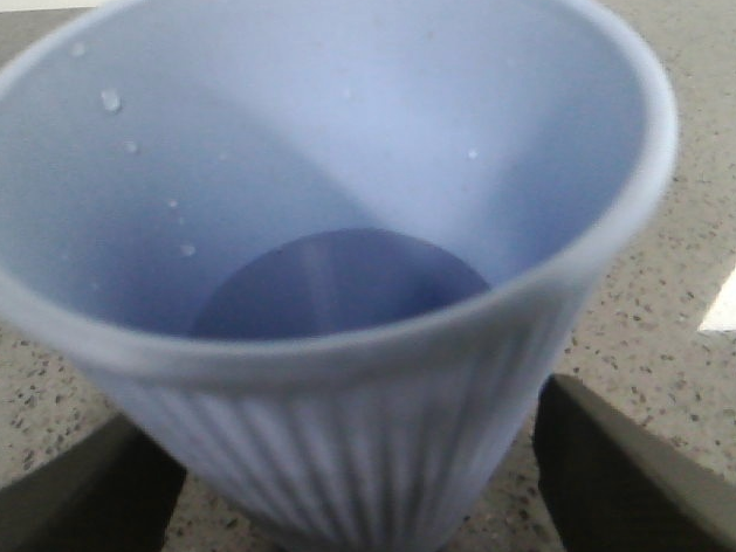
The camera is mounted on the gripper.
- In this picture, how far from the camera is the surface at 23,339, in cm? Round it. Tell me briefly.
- Along the camera's viewing axis, the surface at 23,339 is 18 cm out.
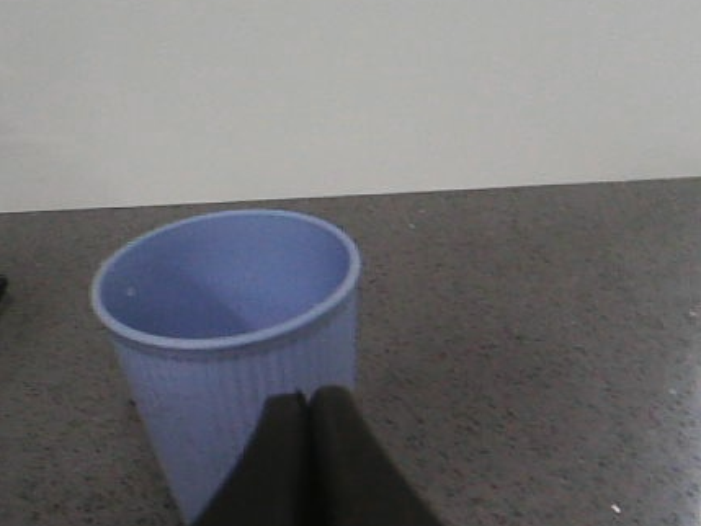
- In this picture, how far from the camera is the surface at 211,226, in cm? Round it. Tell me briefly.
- Along the camera's viewing axis, the surface at 211,226 is 28 cm out.
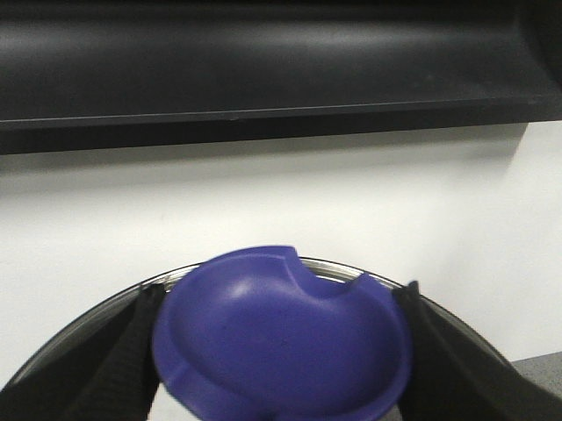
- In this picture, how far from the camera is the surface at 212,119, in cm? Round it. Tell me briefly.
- Along the camera's viewing axis, the surface at 212,119 is 30 cm out.
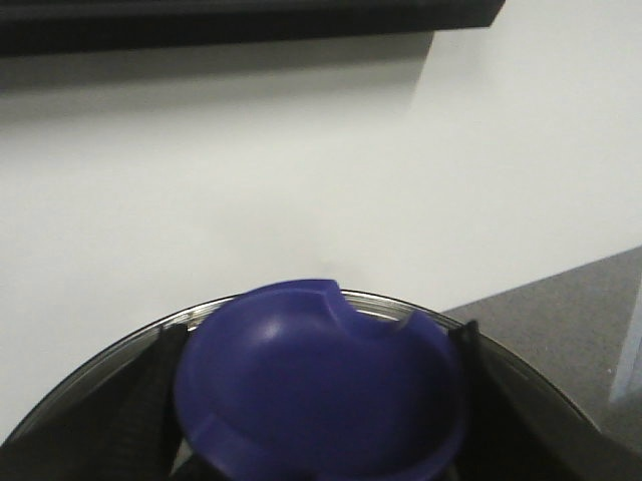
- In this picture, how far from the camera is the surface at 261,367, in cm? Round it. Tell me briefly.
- Along the camera's viewing axis, the surface at 261,367 is 11 cm out.
